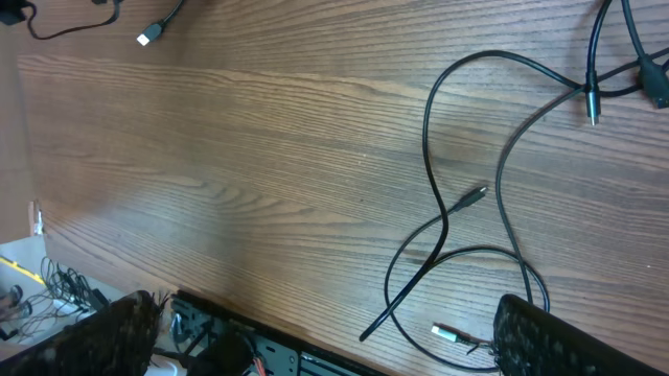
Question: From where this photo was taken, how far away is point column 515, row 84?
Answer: Maybe 318 millimeters.

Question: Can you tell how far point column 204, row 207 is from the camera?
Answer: It's about 516 millimeters away.

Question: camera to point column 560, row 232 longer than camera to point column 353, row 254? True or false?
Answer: false

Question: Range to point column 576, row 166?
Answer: Point column 576, row 166 sits about 312 millimeters away.

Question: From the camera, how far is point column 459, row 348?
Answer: The depth is 397 millimeters.

